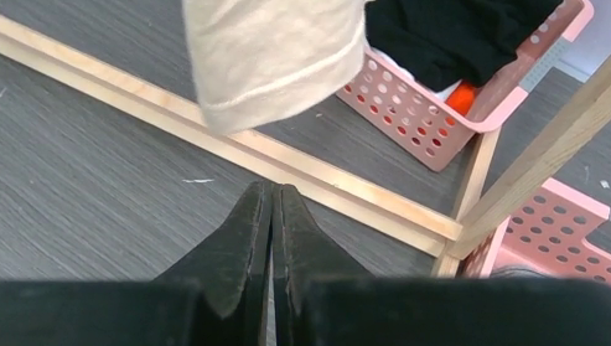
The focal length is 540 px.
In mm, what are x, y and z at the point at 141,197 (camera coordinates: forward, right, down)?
(414, -128, 19)

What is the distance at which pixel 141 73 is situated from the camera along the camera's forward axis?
472mm

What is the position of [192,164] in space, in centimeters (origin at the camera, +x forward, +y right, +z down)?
(43.5, -9.2, -0.7)

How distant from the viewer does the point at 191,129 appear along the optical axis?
1.395ft

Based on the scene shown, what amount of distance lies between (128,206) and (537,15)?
392 millimetres

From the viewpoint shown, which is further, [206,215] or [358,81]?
[358,81]

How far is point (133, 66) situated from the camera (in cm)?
47.4

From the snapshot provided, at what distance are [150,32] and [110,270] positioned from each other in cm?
23.3

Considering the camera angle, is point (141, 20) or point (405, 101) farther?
point (141, 20)

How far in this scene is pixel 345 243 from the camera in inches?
16.65

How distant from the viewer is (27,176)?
1.334ft

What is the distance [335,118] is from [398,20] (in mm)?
103

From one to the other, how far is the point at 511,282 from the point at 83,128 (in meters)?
0.447

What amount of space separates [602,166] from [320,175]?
0.281 metres

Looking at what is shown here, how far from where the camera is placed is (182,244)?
40.1cm

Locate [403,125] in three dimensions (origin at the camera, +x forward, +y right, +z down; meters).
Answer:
(0.450, 0.081, -0.040)

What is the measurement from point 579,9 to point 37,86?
1.597 ft

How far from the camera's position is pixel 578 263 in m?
0.416

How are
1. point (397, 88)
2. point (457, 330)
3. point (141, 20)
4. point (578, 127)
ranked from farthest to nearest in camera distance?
1. point (141, 20)
2. point (397, 88)
3. point (578, 127)
4. point (457, 330)

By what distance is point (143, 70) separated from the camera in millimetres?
474

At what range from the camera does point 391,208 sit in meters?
0.393

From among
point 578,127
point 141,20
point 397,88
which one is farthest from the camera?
point 141,20

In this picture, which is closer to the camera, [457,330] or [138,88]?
[457,330]
